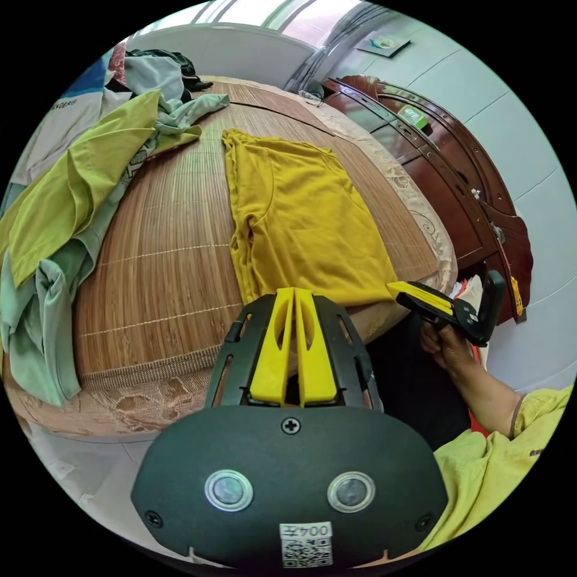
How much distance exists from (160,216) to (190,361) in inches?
6.98

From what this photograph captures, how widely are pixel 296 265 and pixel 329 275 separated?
0.05 metres

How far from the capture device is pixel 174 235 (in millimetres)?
163

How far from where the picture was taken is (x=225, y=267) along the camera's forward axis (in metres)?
0.18

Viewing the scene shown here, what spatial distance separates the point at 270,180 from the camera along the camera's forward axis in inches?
9.06

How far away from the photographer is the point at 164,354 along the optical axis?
123 millimetres

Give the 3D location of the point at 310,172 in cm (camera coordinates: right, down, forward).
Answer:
(3.8, -25.6, 30.1)

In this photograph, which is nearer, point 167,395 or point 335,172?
point 167,395

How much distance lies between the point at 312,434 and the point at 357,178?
0.64 metres

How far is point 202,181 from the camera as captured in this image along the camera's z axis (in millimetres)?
203

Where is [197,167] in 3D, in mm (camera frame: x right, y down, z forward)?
(-159, -212, 208)

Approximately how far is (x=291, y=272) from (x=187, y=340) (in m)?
0.13

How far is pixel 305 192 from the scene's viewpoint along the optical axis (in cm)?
26.6

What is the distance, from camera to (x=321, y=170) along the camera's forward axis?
327 millimetres

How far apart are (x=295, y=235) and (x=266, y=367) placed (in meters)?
0.19

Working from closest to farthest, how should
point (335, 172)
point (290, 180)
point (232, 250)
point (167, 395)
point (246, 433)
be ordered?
point (246, 433) < point (167, 395) < point (232, 250) < point (290, 180) < point (335, 172)

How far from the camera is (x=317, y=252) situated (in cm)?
22.7

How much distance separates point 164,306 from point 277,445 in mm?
157

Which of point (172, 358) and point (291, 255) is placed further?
point (291, 255)

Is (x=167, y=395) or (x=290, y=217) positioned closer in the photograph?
(x=167, y=395)

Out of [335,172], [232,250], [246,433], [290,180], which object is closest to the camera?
[246,433]

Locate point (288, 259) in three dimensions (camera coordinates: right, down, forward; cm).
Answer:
(-0.4, -4.3, 20.4)

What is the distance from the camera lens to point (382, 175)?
67.1 centimetres
